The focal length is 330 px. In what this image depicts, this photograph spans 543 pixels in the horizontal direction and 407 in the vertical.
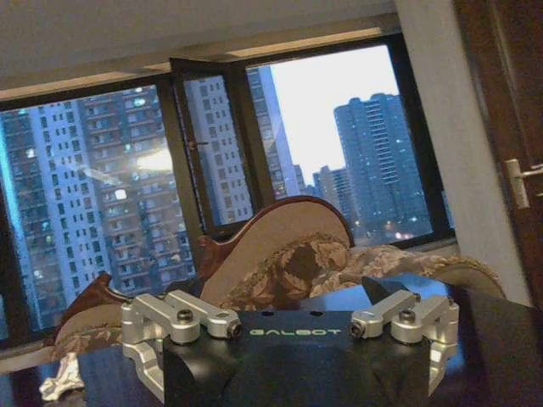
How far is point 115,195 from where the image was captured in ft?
8.127

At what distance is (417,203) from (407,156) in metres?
0.402

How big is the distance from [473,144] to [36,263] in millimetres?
2921

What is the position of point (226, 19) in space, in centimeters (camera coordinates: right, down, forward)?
(-24.9, -112.7, 199.7)

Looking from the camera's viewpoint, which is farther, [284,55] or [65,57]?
[284,55]

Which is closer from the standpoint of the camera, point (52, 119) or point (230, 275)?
point (230, 275)

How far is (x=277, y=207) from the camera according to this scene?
5.841 ft

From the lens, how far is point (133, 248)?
247.3cm

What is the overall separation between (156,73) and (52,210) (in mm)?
1283

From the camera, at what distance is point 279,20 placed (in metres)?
2.150

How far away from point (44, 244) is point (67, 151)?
0.705 metres

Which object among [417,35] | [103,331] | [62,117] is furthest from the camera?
[62,117]

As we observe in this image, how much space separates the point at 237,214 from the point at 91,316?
1195mm

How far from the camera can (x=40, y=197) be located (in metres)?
2.411

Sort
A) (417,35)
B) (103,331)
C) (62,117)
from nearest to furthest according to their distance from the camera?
(103,331)
(417,35)
(62,117)

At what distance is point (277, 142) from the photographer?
8.550ft

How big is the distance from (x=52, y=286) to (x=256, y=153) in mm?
1789

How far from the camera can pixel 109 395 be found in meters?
0.391

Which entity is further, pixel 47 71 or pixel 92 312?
pixel 47 71

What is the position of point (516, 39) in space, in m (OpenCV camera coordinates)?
(1.159, -0.775, 1.543)

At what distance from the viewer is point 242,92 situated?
2.573 m

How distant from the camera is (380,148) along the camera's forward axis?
271.4cm

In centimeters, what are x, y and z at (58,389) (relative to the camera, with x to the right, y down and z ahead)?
(-27.6, 24.3, 43.1)
